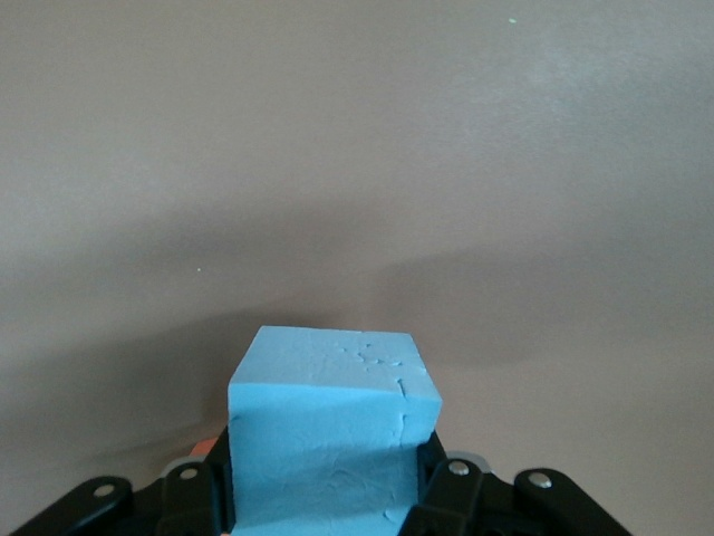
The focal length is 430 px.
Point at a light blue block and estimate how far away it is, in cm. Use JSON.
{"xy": [333, 408], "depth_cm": 11.9}
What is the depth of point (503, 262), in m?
0.255
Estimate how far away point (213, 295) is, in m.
0.266
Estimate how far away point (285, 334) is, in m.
0.162
